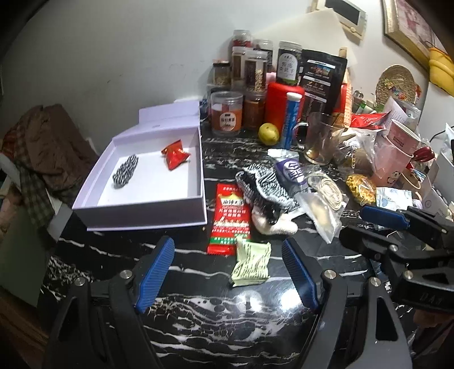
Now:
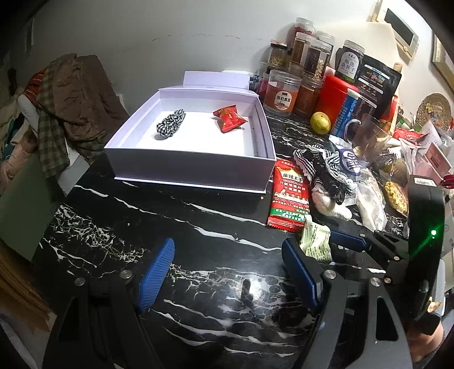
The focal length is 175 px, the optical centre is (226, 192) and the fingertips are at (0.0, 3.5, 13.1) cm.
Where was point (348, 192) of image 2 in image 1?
[282, 209]
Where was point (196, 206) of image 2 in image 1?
[148, 245]
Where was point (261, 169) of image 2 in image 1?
[194, 206]
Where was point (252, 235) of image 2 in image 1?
[196, 264]
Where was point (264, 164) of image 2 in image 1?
[196, 202]
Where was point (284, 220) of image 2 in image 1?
[223, 247]
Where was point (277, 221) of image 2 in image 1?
[216, 249]
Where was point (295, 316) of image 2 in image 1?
[242, 330]
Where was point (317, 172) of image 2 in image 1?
[255, 193]
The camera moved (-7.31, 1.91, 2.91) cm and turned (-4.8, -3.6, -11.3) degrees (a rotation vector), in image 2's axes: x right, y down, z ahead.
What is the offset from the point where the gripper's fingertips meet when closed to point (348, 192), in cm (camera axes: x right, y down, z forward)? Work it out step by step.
In image 1: (282, 209)
Lens distortion: too large to triangulate
Estimated depth ~ 18.3 cm
Right of the camera ~ 15.6 cm
Down from the camera ~ 0.0 cm
From the fingertips = (right, down, depth) - fingertips = (15.6, 0.0, 18.3) - (0.0, 3.5, 13.1) = (15.6, -3.5, 5.2) cm
If I closed now, would that point be between the fingertips? no
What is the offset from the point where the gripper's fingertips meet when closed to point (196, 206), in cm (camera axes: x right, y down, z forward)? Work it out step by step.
In image 1: (148, 245)
Lens distortion: too large to triangulate
Estimated depth ~ 21.2 cm
Right of the camera = (x - centre x) * depth / focal length = (196 - 226) * 21.2 / 175 = -3.6 cm
Down from the camera = (y - centre y) * depth / focal length = (206 - 192) * 21.2 / 175 = 1.7 cm
From the fingertips = (right, down, depth) - fingertips = (-3.6, 1.7, 21.2) - (0.0, 3.5, 13.1) = (-3.6, -1.8, 8.1) cm
If I closed now, would that point be between the fingertips? no
